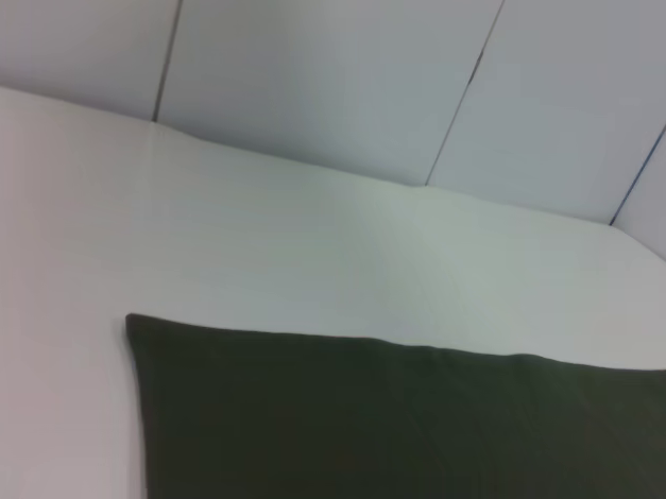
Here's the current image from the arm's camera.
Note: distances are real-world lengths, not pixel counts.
What distance is there between the spot at (420, 181) and the spot at (321, 482)?
Answer: ~60.2 cm
How far from the camera would you say the spot at (548, 307) is?
Answer: ~66.7 cm
I want the depth gap: how far behind the spot at (402, 358) is the spot at (465, 258)?
Answer: ~22.6 cm
If you measured from the camera, how much farther would the spot at (420, 181) be than the spot at (184, 475)?
Answer: ~57.0 cm
